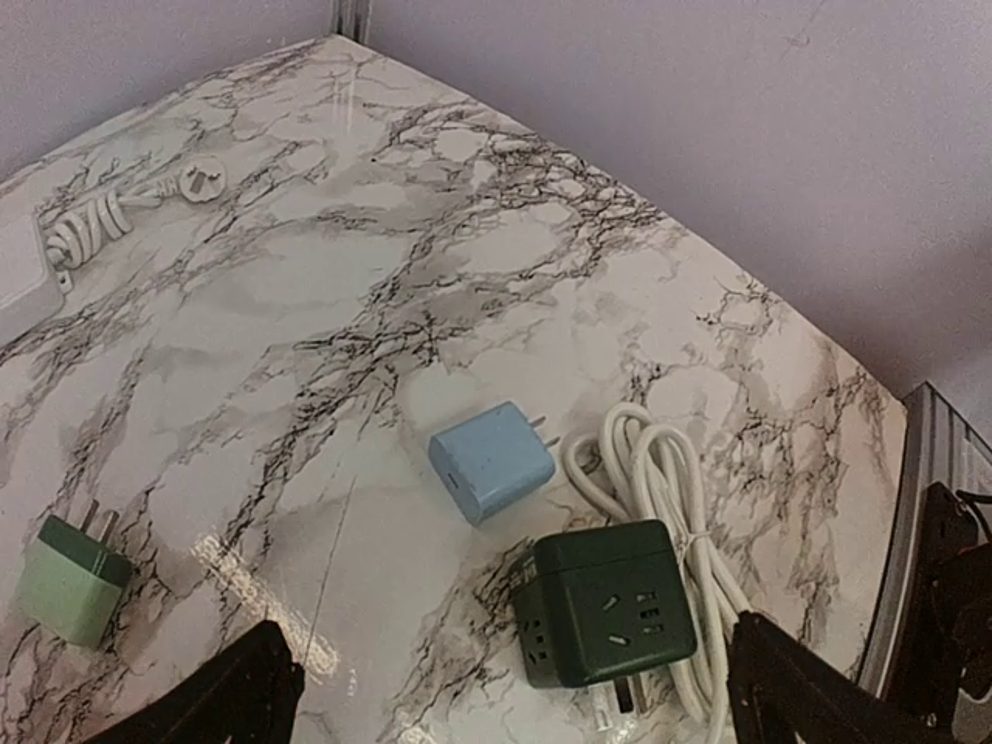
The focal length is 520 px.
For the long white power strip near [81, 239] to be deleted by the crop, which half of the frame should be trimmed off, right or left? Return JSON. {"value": "left"}
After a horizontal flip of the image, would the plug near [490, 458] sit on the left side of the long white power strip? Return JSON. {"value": "yes"}
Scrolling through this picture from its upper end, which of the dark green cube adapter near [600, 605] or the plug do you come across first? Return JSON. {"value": "the plug"}
